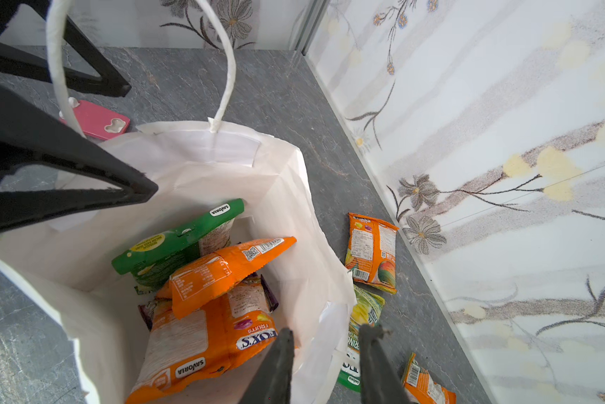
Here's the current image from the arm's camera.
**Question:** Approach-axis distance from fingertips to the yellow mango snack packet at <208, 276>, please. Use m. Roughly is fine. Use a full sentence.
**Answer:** To be level with the yellow mango snack packet at <208, 276>, the gripper must still advance 0.12 m.

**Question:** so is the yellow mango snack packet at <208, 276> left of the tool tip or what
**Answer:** yes

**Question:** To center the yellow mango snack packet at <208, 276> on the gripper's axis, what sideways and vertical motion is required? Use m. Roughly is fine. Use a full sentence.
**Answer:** The sideways and vertical offset from the gripper's axis to the yellow mango snack packet at <208, 276> is 0.11 m left and 0.08 m down.

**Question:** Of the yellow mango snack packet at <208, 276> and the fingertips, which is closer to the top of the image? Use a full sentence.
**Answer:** The yellow mango snack packet at <208, 276> is nearer the top of the image than the fingertips.

